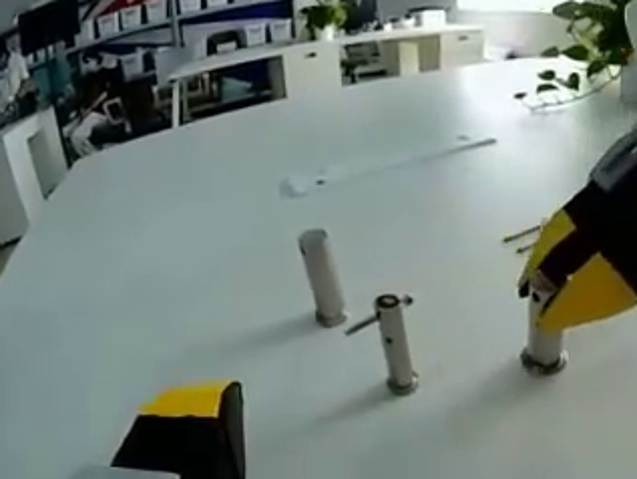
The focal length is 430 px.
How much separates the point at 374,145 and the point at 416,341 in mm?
398

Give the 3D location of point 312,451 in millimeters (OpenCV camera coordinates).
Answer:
(-11, 111, 208)

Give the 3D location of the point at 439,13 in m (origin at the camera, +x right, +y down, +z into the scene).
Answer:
(1.008, -2.119, 3.470)

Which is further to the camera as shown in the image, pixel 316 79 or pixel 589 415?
pixel 316 79

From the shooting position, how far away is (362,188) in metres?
0.480

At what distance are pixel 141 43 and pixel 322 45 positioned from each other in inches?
115.42

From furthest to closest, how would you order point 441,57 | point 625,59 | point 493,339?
point 441,57 → point 625,59 → point 493,339

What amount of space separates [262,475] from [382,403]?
8.0cm

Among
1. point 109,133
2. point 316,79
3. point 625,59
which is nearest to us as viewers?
point 625,59

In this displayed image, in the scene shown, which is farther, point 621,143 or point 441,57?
point 441,57

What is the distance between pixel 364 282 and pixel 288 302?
0.061 metres

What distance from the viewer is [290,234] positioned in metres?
0.417

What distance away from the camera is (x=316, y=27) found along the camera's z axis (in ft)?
10.254

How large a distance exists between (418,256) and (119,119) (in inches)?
172.89

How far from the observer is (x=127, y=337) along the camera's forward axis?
322mm

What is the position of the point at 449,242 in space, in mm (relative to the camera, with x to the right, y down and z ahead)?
(111, 3, 350)

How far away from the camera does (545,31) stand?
286.2 cm

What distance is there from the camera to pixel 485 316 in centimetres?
26.3

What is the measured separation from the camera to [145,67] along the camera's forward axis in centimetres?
452.3

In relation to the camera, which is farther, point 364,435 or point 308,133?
point 308,133

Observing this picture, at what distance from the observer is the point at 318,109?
0.866 metres

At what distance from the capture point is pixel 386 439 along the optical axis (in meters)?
0.204

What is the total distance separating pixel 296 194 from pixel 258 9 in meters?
5.015
